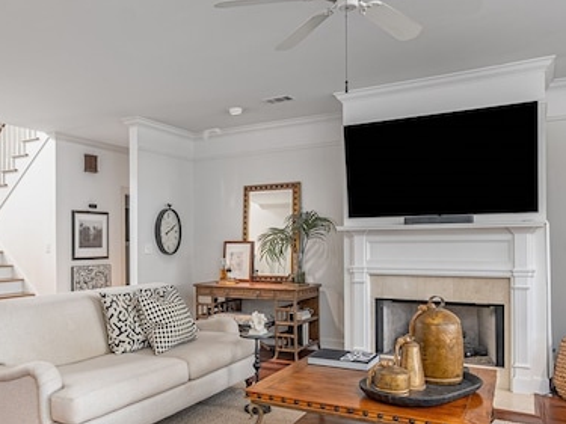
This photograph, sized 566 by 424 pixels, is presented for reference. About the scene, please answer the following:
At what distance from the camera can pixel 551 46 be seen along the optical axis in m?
3.99

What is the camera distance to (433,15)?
11.1 feet

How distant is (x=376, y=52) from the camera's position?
13.0ft

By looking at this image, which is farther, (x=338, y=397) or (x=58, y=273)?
(x=58, y=273)

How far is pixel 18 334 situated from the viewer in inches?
116

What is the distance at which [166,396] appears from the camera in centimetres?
310

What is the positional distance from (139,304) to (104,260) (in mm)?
3405

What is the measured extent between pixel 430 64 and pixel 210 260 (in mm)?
3332

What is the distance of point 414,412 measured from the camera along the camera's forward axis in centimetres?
229

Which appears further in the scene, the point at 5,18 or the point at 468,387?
the point at 5,18

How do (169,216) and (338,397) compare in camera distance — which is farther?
(169,216)

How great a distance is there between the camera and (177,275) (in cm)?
619

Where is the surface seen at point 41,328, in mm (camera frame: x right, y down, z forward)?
(-1510, 726, 3093)

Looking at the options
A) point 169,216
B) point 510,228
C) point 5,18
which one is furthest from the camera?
point 169,216

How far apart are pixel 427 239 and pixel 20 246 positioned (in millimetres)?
5056

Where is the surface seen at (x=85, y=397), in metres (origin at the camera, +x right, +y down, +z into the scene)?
(-1.00, 0.94, 2.52)

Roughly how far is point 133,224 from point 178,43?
251 centimetres

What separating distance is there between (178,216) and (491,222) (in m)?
3.37

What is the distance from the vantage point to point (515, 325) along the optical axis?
4398mm

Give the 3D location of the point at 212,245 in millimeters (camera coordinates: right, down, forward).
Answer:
(-875, 407, 6337)

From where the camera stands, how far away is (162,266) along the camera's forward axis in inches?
233

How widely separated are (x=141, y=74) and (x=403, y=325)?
10.6 ft

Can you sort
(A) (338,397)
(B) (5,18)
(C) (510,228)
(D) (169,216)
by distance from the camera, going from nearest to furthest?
1. (A) (338,397)
2. (B) (5,18)
3. (C) (510,228)
4. (D) (169,216)
